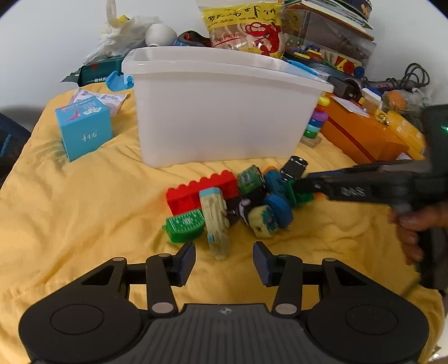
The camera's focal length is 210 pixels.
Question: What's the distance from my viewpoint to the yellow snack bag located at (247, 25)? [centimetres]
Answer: 45cm

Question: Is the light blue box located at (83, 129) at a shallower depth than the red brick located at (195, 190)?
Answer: no

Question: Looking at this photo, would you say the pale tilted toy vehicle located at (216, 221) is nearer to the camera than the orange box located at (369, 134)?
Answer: yes

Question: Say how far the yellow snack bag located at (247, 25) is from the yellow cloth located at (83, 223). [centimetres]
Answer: 64cm

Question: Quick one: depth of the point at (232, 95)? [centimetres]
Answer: 22cm

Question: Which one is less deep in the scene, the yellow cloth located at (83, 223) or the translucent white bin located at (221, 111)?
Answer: the yellow cloth

